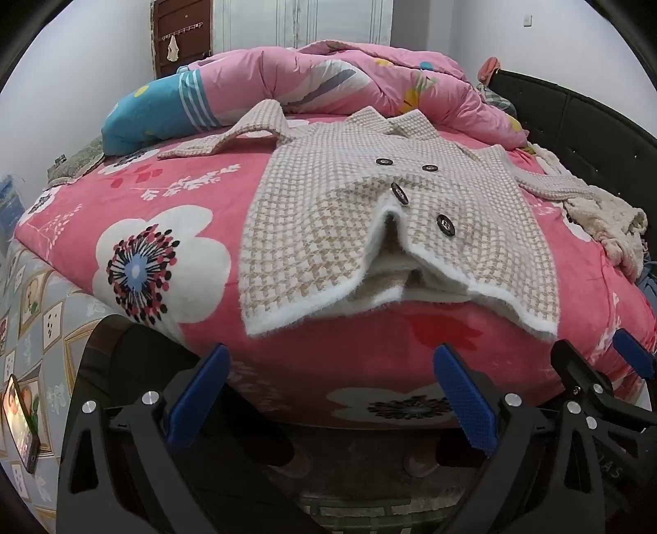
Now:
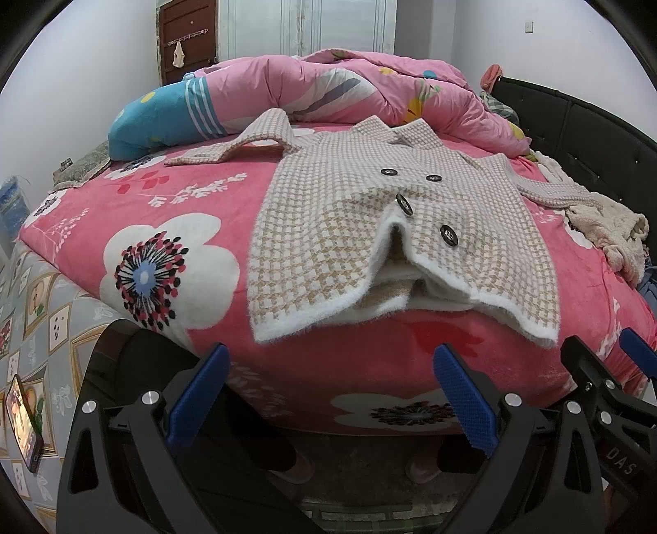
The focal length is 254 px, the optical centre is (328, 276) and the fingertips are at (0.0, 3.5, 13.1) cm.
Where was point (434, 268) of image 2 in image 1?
[431, 259]
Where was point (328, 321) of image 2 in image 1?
[321, 313]
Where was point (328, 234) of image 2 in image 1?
[321, 224]
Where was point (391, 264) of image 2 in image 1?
[386, 254]
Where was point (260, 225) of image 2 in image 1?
[252, 216]
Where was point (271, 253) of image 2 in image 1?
[263, 244]
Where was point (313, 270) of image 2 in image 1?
[306, 261]
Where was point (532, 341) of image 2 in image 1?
[532, 334]
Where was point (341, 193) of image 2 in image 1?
[335, 182]
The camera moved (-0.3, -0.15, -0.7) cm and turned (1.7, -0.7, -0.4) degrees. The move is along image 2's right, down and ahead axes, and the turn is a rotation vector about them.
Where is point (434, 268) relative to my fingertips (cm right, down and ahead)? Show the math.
Same point in image 1: (431, 259)
Lens distortion: small
Corrected for the turn = (431, 259) rotated by (-1.7, 0.7, 0.4) degrees = (435, 267)
Shift in x = 435 - 434 = 1 px, too small to triangulate
Estimated depth ~ 20.9 cm
Right of the camera ~ 9.3 cm
Down from the camera ~ -0.7 cm
From the fingertips = (right, down, depth) - fingertips = (9.3, -0.7, 20.9) - (0.0, 3.5, 13.1) = (9.3, -4.2, 7.8) cm
If I closed now, would that point be between the fingertips? no
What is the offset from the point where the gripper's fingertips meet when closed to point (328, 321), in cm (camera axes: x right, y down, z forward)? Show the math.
Same point in image 1: (321, 313)
Lens distortion: small
Corrected for the turn = (321, 313) rotated by (-1.7, 0.7, 0.4) degrees = (324, 321)
Shift in x = 324 - 328 = -4 px, too small to triangulate
Estimated depth ~ 21.3 cm
Right of the camera = (x - centre x) * depth / focal length = (328 - 328) * 21.3 / 254 = 0.0 cm
Down from the camera = (y - centre y) * depth / focal length = (321 - 276) * 21.3 / 254 = 3.8 cm
From the fingertips = (right, down, depth) - fingertips = (0.0, 3.8, 21.3) - (0.0, 3.5, 13.1) = (0.0, 0.3, 8.2) cm
If I closed now, would that point be between the fingertips? no
